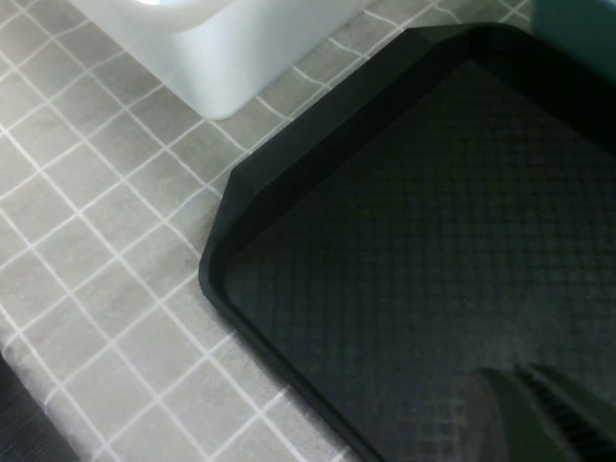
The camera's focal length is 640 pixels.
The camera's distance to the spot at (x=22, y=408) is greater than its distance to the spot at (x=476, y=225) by 71.5 centimeters.
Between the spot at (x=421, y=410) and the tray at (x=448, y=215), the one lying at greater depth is the tray at (x=448, y=215).
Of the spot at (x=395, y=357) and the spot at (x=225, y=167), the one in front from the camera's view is the spot at (x=395, y=357).
